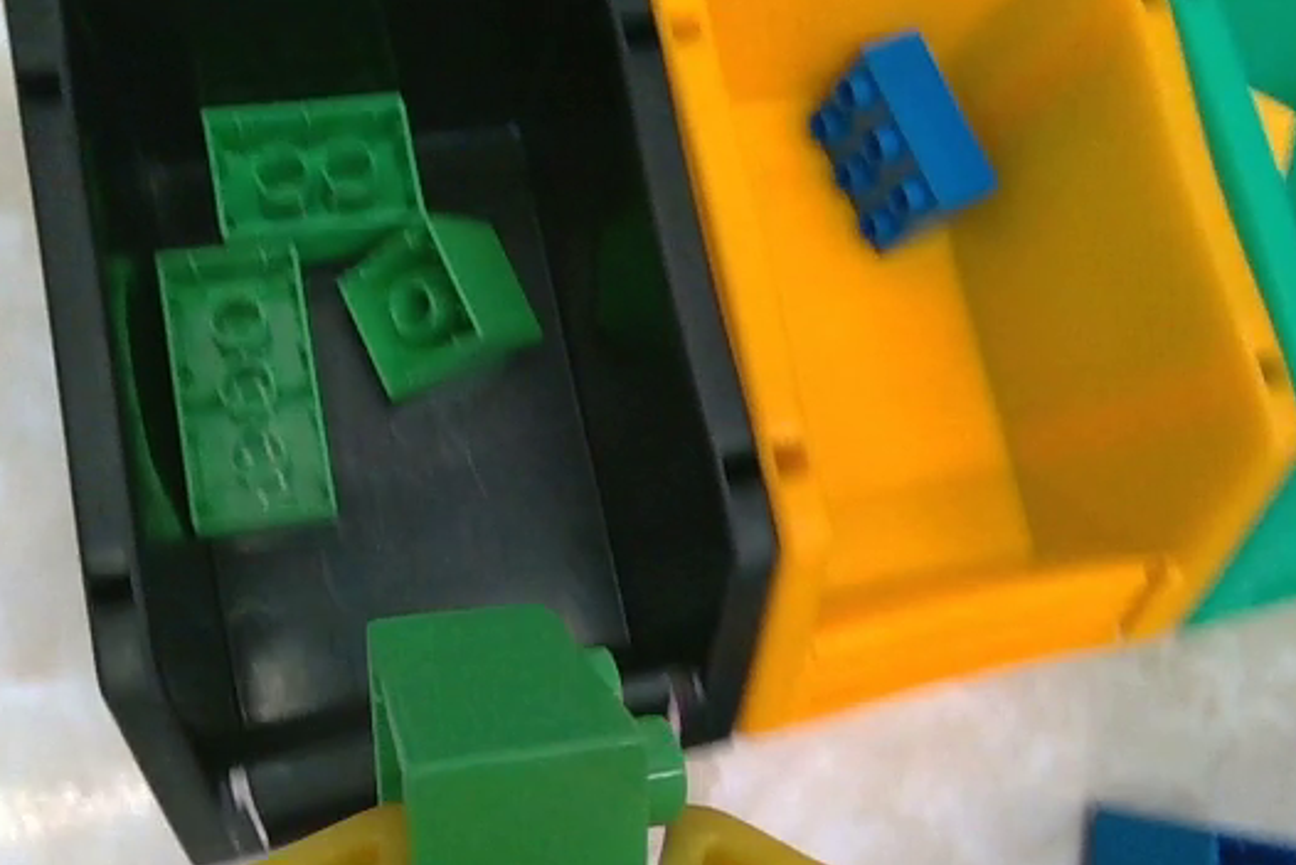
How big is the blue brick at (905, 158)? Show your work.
True span ≈ 4.8 cm
Opposite edges: (854, 65), (939, 221)
Span in pixels = √((939 − 854)² + (221 − 65)²) = 178 px
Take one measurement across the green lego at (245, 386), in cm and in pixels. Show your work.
True span ≈ 6.5 cm
Opposite edges: (227, 248), (265, 526)
Span in pixels = √((265 − 227)² + (526 − 248)²) = 281 px
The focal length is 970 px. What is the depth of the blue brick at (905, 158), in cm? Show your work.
Depth = focal length × true span / span in pixels = 970 × 4.8 / 178 = 26.2 cm
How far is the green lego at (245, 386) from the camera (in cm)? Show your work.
Depth = focal length × true span / span in pixels = 970 × 6.5 / 281 = 22.4 cm
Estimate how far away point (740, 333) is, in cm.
18.3
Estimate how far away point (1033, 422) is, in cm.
26.3
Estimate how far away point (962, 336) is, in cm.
27.9
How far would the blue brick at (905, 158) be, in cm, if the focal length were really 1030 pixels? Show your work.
Depth = focal length × true span / span in pixels = 1030 × 4.8 / 178 = 27.8 cm
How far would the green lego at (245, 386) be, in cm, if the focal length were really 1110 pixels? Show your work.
Depth = focal length × true span / span in pixels = 1110 × 6.5 / 281 = 25.7 cm
